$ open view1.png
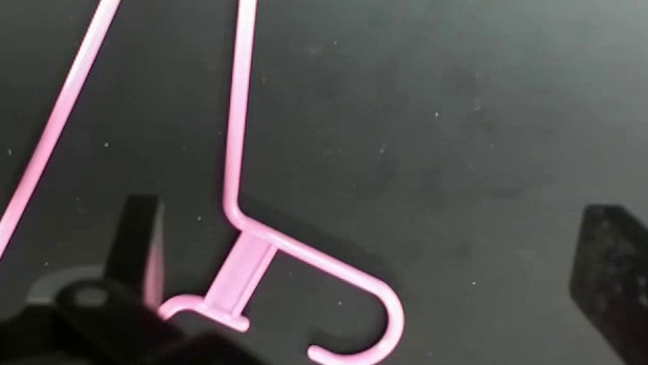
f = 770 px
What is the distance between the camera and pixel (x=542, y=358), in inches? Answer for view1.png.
about 16.3 inches
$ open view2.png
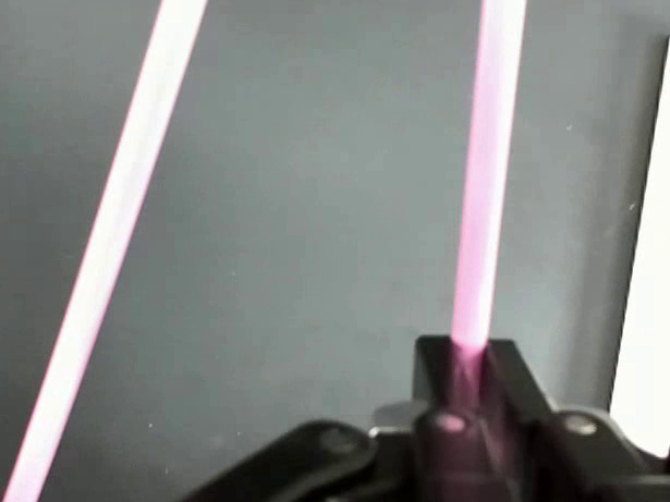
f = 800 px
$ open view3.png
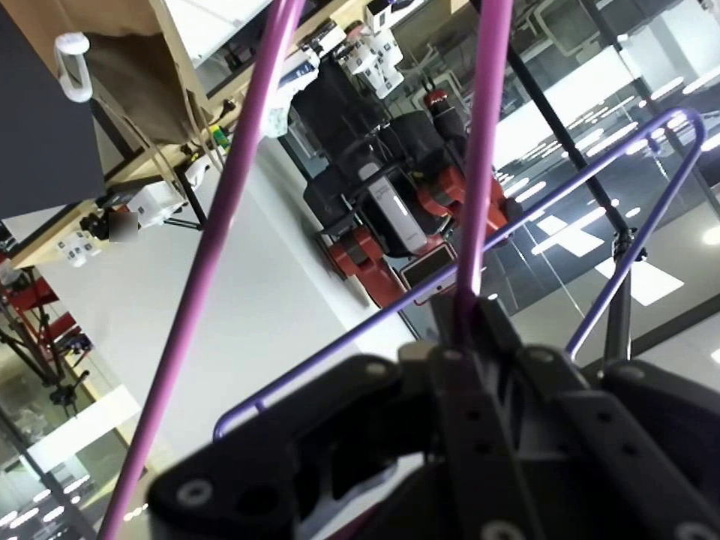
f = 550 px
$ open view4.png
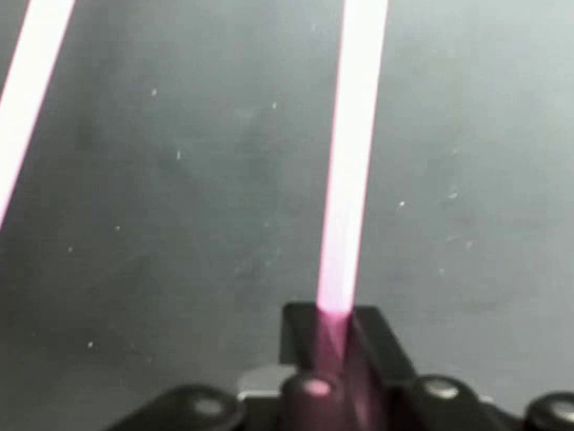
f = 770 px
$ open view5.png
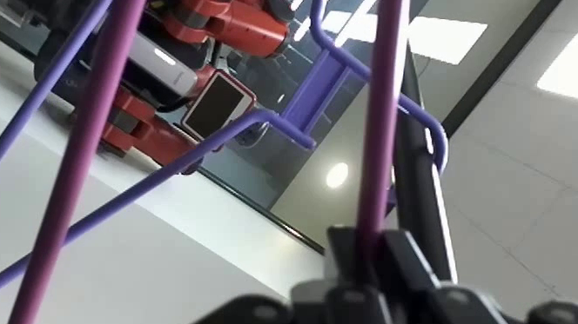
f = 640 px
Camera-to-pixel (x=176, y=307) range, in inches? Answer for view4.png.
about 10.7 inches
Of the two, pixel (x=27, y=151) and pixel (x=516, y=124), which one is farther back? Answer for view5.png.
pixel (x=516, y=124)
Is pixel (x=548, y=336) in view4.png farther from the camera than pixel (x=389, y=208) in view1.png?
no
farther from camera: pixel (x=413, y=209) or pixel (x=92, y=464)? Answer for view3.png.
pixel (x=92, y=464)
